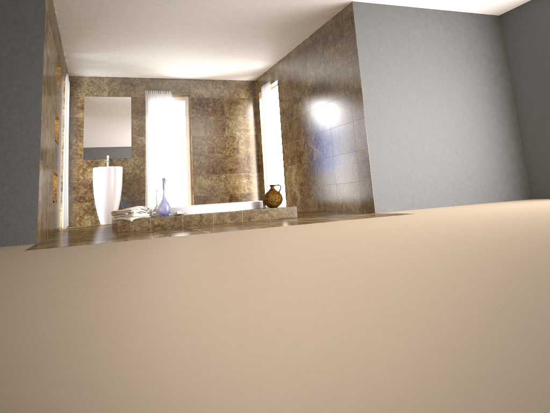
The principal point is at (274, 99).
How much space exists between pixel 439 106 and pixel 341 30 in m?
1.53

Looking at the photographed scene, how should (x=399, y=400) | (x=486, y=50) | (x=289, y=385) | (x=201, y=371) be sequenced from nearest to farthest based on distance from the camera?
(x=399, y=400), (x=289, y=385), (x=201, y=371), (x=486, y=50)

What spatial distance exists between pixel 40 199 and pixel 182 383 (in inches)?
157

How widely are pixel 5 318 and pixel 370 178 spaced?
4.41 m

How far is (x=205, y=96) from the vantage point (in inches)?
342

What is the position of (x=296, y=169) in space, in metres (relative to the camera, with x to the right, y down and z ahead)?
(0.33, 1.08, 7.16)

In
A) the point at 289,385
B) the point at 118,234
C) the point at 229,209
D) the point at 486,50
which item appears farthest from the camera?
the point at 486,50

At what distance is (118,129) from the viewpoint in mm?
8010

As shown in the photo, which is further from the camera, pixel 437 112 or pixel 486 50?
pixel 486 50

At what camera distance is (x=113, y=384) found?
68 cm

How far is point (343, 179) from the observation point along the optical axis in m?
5.79

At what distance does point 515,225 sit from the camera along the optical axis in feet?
8.70

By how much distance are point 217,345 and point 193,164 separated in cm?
766

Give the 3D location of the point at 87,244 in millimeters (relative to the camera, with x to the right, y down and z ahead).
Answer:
(-1385, 1070, 3434)

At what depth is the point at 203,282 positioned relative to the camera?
1.50m

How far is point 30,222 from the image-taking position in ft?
12.9

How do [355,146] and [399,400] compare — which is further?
[355,146]

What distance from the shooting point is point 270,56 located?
7.62 m

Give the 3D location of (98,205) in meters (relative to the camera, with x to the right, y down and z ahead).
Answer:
(-2.80, 1.68, 7.35)

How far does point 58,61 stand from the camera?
597 centimetres

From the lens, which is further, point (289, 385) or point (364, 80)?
point (364, 80)

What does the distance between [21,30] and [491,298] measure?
4.40m

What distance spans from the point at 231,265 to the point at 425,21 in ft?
16.2
